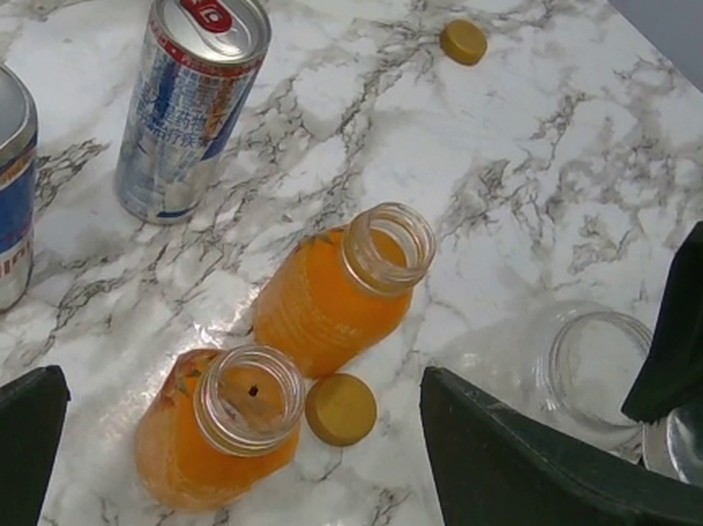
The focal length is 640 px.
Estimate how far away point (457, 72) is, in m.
0.521
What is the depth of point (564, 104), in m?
0.553
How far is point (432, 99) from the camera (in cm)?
49.7
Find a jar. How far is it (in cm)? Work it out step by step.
Position in the image: (336, 296)
Edge pixels: (298, 246), (398, 324)
Apparent size = √((398 - 298)² + (324 - 246)²) = 127 px
Real size ≈ 6.1 cm
Distance = focal length · real size / apparent size = 640 · 6.1 / 127 = 30.7 cm
